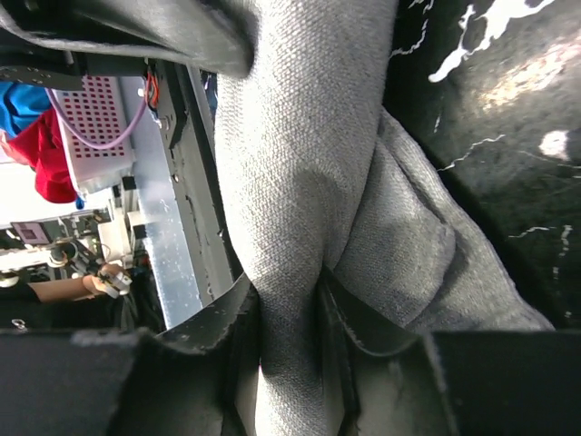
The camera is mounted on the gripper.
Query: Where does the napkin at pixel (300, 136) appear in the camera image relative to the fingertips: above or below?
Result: above
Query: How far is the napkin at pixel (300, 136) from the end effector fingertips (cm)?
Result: 6.6
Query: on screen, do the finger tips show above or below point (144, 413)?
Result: above
